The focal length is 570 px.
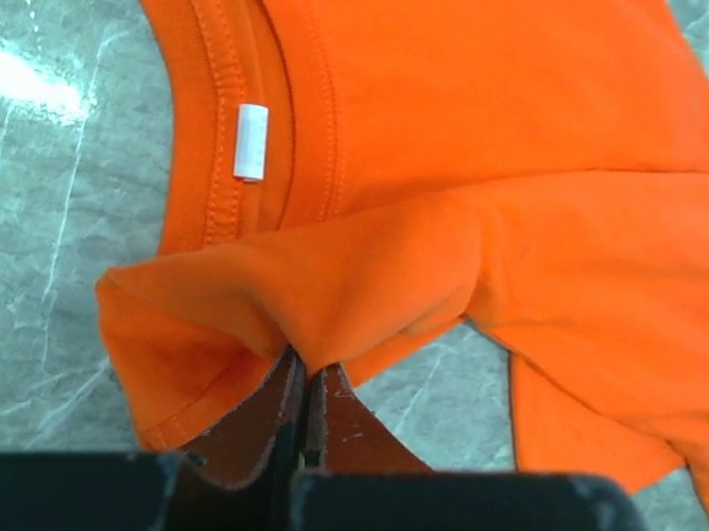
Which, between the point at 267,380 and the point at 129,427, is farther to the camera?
the point at 129,427

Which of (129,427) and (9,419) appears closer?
(9,419)

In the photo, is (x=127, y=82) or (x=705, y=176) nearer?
(x=127, y=82)

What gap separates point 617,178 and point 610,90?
46 mm

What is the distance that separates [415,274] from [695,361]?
0.272m

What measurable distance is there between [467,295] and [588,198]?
9.6 centimetres

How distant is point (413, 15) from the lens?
24.9 cm

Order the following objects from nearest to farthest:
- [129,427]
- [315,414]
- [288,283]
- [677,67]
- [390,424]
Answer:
[315,414]
[288,283]
[129,427]
[390,424]
[677,67]

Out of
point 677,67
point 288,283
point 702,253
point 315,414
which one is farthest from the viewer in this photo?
point 702,253

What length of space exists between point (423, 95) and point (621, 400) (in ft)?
0.719

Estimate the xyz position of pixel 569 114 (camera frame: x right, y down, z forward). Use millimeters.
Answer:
(108, -76, 290)

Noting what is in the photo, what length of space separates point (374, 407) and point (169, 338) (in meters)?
0.111

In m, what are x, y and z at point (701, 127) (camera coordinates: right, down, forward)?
(0.205, -0.081, 0.341)

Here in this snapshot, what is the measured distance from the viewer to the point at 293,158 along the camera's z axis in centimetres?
23.2

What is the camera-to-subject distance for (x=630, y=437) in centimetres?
36.4

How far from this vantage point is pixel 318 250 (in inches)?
7.30

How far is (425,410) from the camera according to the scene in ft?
0.935

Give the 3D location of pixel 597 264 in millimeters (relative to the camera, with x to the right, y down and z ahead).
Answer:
(127, 0, 300)

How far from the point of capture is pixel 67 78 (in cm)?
19.2

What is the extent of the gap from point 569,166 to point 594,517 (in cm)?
28.9

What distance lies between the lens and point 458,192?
0.824 feet

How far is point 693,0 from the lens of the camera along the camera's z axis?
34.7 centimetres

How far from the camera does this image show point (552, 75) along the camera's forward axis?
283 millimetres
